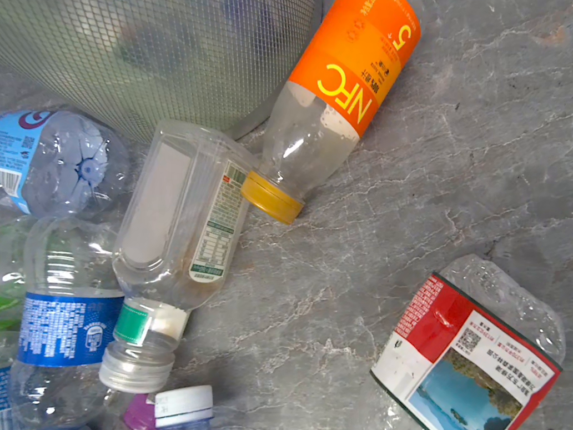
### What's the distance from my viewpoint to the spot at 563,405? Tell me briefly.
Approximately 17.3 cm.

### What is the distance between the spot at 48,63 and the spot at 563,405, measured point to point? Tell me briefly.
I get 32.9 cm.

### How far from the camera would you say the spot at 370,159 is? Tell me briefly.
It's 26.5 cm away.

### How distant is the spot at 528,6 from the spot at 444,60? Tell me briefly.
Approximately 6.7 cm.

### Does the spot at 48,63 lie beyond 33 cm of the camera?
no

